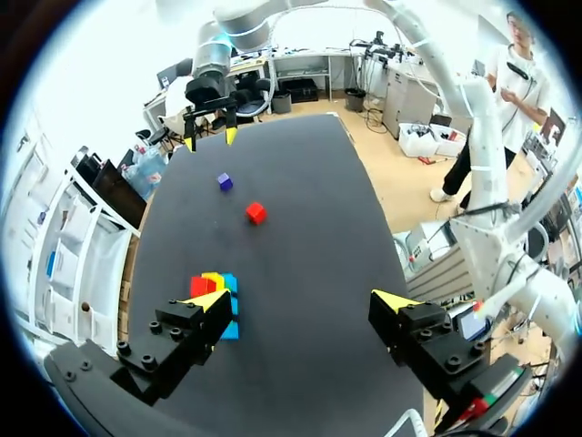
[request] Need the farther of point (x=144, y=176) and point (x=336, y=209) from the camera.
[reply] The farther one is point (x=144, y=176).
[request] what is distance of point (x=430, y=229) to the camera
[reply] Roughly 835 mm from the viewpoint.
[request] How much more distant from the viewpoint is point (x=432, y=154) than point (x=213, y=182)?
[reply] Approximately 1002 mm.
[request] Please tell me the depth of point (x=416, y=258) as seen from the camera.
[reply] Point (x=416, y=258) sits about 703 mm away.
[request] Point (x=262, y=75) is how far from the camera?
[reply] 1690 mm from the camera.
[request] Not the pixel distance, the real one: how far is point (x=416, y=258) from point (x=144, y=176)?
[reply] Estimated: 2460 mm.
[request] need distance point (x=430, y=229) to point (x=262, y=75)
[reply] The distance is about 2230 mm.
